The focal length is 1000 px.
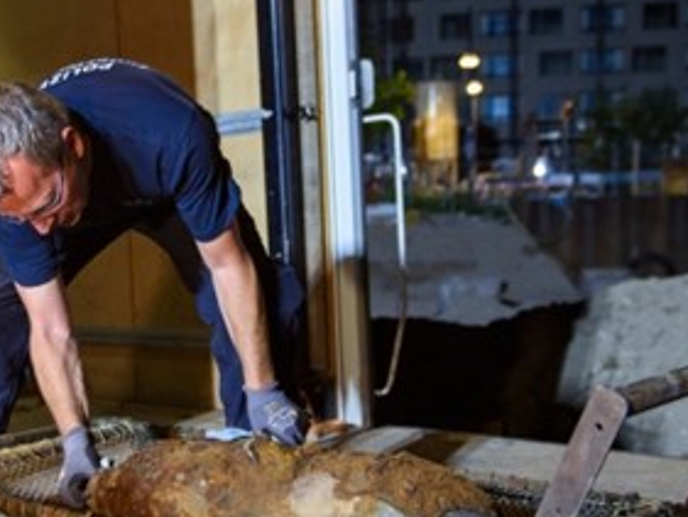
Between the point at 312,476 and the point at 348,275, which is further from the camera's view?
the point at 348,275

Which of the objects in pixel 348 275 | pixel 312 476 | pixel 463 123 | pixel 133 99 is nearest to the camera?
pixel 312 476

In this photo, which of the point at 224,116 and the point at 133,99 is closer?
the point at 133,99

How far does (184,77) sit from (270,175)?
1.09m

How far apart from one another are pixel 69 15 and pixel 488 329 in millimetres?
4779

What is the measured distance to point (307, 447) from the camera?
2094mm

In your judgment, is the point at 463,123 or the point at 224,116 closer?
the point at 224,116

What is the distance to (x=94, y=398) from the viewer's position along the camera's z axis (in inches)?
216

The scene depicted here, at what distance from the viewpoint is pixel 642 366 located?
724cm

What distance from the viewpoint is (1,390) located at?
2915 mm

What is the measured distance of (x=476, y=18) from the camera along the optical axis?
71.8 m

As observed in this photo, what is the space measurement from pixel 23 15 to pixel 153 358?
221cm

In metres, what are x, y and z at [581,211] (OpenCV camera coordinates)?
(3.96, -0.76, 17.85)

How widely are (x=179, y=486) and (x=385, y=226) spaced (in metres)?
17.5

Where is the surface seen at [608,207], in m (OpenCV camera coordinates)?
(4.37, -0.84, 17.78)

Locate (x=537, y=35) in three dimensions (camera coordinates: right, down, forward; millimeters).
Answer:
(12892, -15128, 72088)

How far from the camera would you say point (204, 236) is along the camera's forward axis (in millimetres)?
2824

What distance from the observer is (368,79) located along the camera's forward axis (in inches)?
168

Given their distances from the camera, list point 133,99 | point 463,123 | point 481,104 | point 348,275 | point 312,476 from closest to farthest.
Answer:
point 312,476 → point 133,99 → point 348,275 → point 463,123 → point 481,104

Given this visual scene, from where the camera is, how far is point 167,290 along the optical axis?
5.16m

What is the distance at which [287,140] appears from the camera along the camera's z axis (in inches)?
164

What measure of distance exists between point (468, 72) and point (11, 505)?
66.9 meters

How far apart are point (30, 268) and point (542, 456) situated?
1.93 m
